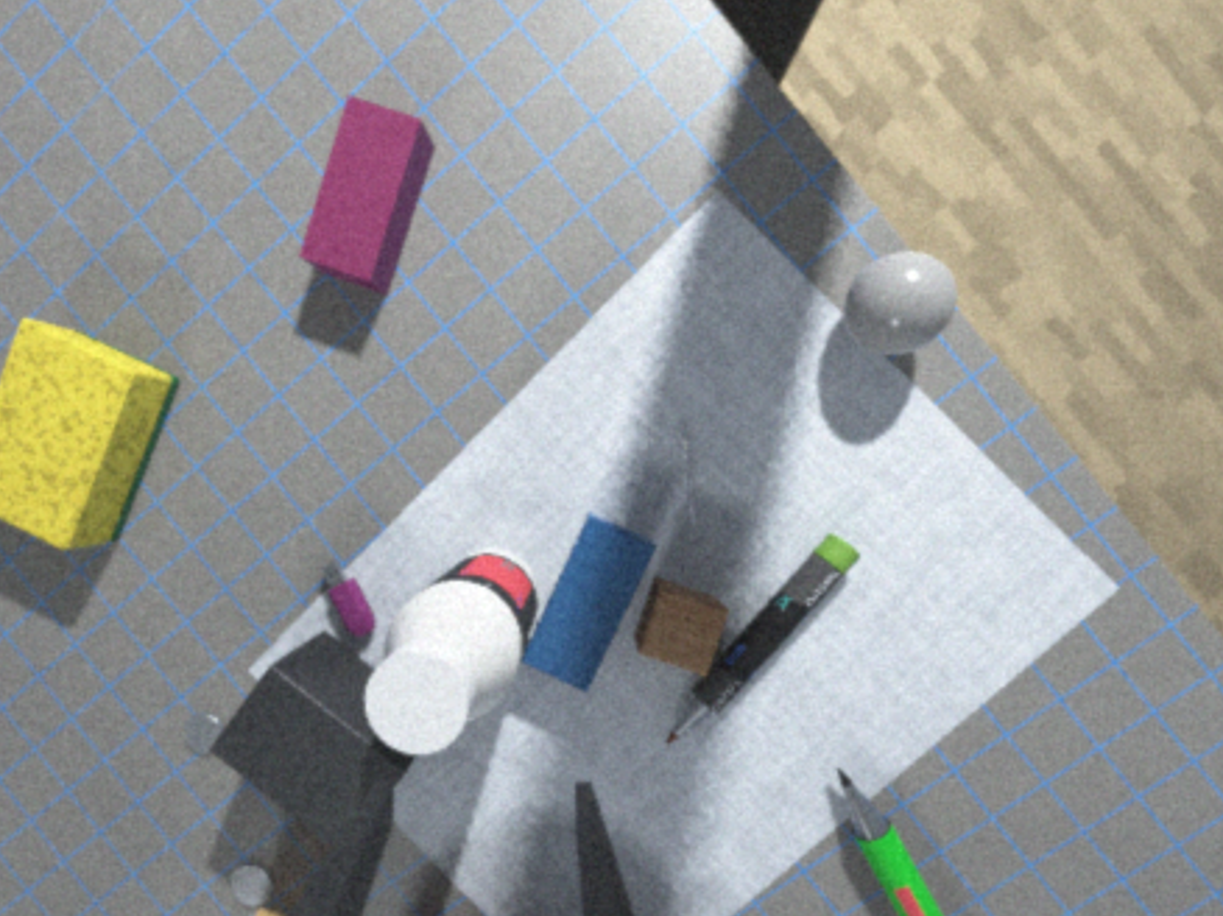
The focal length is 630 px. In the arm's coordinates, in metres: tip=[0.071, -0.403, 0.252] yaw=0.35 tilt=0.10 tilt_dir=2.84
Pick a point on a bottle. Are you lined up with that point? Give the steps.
Bottle: at (459, 624)
Where the gripper would land: (550, 583)
Gap right in the image ≈ -0.023 m
Gap up in the image ≈ 0.010 m, ignoring height (the point only appears below the landing spot because of the viewpoint)
Image right, in the arm's axes = (cos(yaw), sin(yaw)) = (cos(0.35), sin(0.35)) = (0.939, 0.343)
Image up, in the arm's axes = (-sin(yaw), cos(yaw)) = (-0.343, 0.939)
Move = gap right * image right + gap up * image up = -0.023 * (0.939, 0.343) + 0.010 * (-0.343, 0.939) = (-0.025, 0.002) m
Goal = tip + move = (0.071, -0.403) + (-0.025, 0.002) = (0.046, -0.401) m
Distance to move = sqrt((-0.025)^2 + 0.002^2) = 0.025 m
Lined up (within 0.02 m)? 0.025 >= 0.02, so no
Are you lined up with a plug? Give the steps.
Plug: at (350, 599)
Where the gripper would land: (550, 583)
Gap right in the image ≈ -0.100 m
Gap up in the image ≈ -0.007 m
Image right, in the arm's axes = (cos(yaw), sin(yaw)) = (cos(0.35), sin(0.35)) = (0.939, 0.343)
Image up, in the arm's axes = (-sin(yaw), cos(yaw)) = (-0.343, 0.939)
Move = gap right * image right + gap up * image up = -0.100 * (0.939, 0.343) + (-0.007) * (-0.343, 0.939) = (-0.091, -0.041) m
Goal = tip + move = (0.071, -0.403) + (-0.091, -0.041) = (-0.020, -0.444) m
Distance to move = sqrt((-0.091)^2 + (-0.041)^2) = 0.100 m
Lined up (within 0.02 m)? 0.100 >= 0.02, so no
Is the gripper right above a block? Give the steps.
Block: at (587, 601)
Where the gripper would land: (550, 583)
Gap right in the image ≈ 0.019 m
Gap up in the image ≈ -0.004 m
Image right, in the arm's axes = (cos(yaw), sin(yaw)) = (cos(0.35), sin(0.35)) = (0.939, 0.343)
Image up, in the arm's axes = (-sin(yaw), cos(yaw)) = (-0.343, 0.939)
Move = gap right * image right + gap up * image up = 0.019 * (0.939, 0.343) + (-0.004) * (-0.343, 0.939) = (0.019, 0.003) m
Goal = tip + move = (0.071, -0.403) + (0.019, 0.003) = (0.090, -0.400) m
Distance to move = sqrt(0.019^2 + 0.003^2) = 0.019 m
Lined up (within 0.02 m)? 0.019 < 0.02, so yes
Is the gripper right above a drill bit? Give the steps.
Drill bit: at (688, 476)
Where the gripper would land: (550, 583)
Gap right in the image ≈ 0.068 m
Gap up in the image ≈ 0.054 m
Image right, in the arm's axes = (cos(yaw), sin(yaw)) = (cos(0.35), sin(0.35)) = (0.939, 0.343)
Image up, in the arm's axes = (-sin(yaw), cos(yaw)) = (-0.343, 0.939)
Move = gap right * image right + gap up * image up = 0.068 * (0.939, 0.343) + 0.054 * (-0.343, 0.939) = (0.045, 0.074) m
Goal = tip + move = (0.071, -0.403) + (0.045, 0.074) = (0.116, -0.329) m
Distance to move = sqrt(0.045^2 + 0.074^2) = 0.087 m
Lined up (within 0.02 m)? 0.087 >= 0.02, so no
